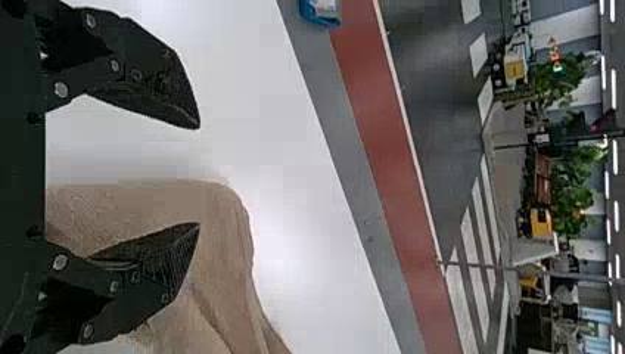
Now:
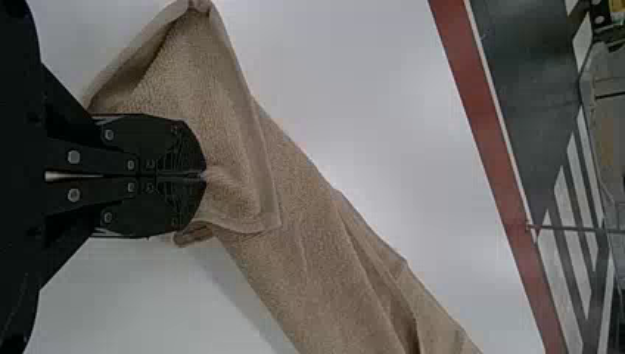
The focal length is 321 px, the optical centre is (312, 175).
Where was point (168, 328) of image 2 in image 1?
out of view
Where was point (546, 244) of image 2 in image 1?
[453, 279]
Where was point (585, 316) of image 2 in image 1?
[484, 339]
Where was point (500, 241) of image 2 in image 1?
[376, 308]
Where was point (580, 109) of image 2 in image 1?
[482, 157]
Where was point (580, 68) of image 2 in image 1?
[483, 122]
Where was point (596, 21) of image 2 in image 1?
[495, 84]
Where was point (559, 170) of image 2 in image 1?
[465, 210]
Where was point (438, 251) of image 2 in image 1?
[305, 331]
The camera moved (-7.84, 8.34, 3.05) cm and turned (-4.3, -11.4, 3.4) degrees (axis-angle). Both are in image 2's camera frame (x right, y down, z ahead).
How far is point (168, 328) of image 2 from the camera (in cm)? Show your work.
Same point in image 1: out of view, so can't triangulate
Estimated depth ≈ 20.8 cm
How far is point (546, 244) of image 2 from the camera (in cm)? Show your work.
Same point in image 1: (453, 279)
Lens distortion: small
Corrected for the turn = (453, 279) rotated by (4.3, 11.4, -3.4) degrees = (540, 252)
Parallax in y = 252 - 244 = 8 px, too small to triangulate
Estimated depth ≈ 345.0 cm
